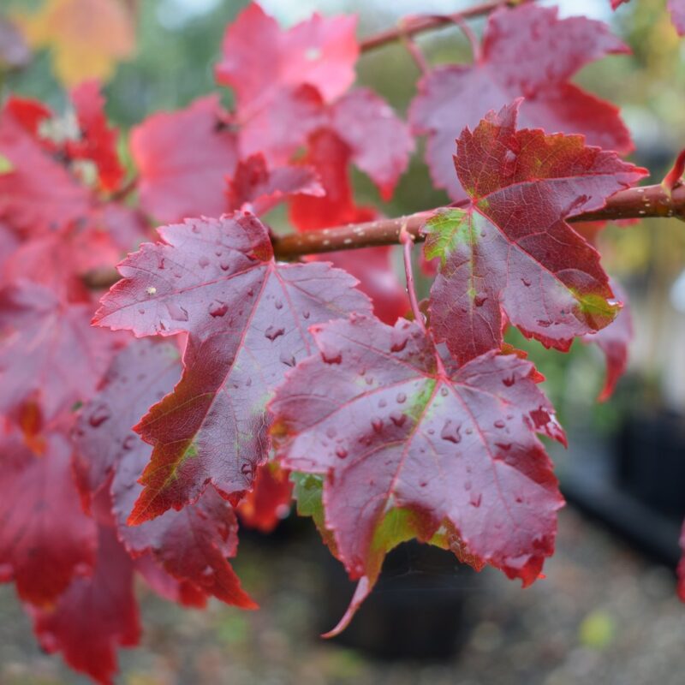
Q1. Quick check: width of the leaf stem located at (409, 274), in cm?
A1. 0.2 cm.

Q2. Any idea how far the maple leaf located at (420, 448) is from the leaf stem located at (409, 274), in cm?
A2. 5.1 cm.

Q3. Can you estimate how wide the maple leaf located at (420, 448) actually is, in cm?
A3. 8.1 cm.

